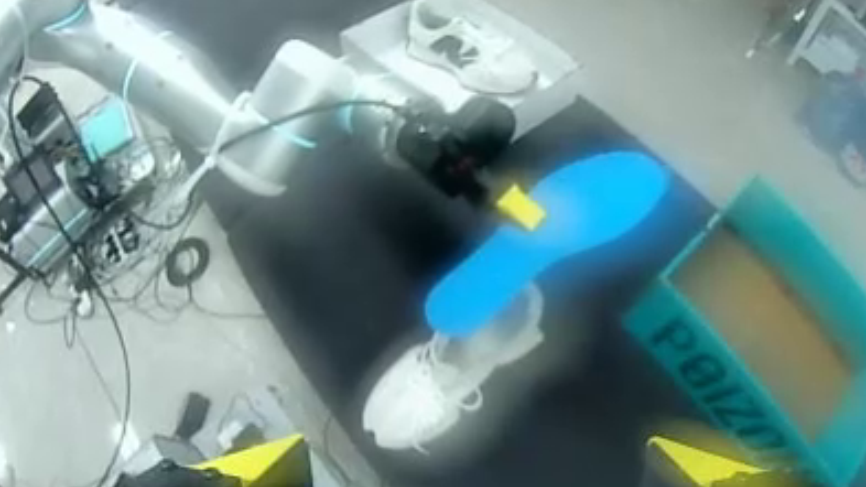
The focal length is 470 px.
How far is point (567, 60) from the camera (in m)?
0.774
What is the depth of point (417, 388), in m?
0.546
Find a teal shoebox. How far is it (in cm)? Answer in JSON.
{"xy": [754, 320], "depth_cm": 67.5}
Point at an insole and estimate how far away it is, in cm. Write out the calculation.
Location: (602, 195)
Endpoints: (426, 308), (654, 161)
Apparent size = √((654 − 426)² + (308 − 161)²) = 271 px
Actual size ≈ 25.3 cm
Distance from the camera = focal length × actual size ÷ apparent size = 470 × 25.3 ÷ 271 = 43.9 cm
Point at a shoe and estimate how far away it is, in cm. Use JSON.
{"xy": [481, 56], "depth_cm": 80.9}
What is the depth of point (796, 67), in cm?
221.9
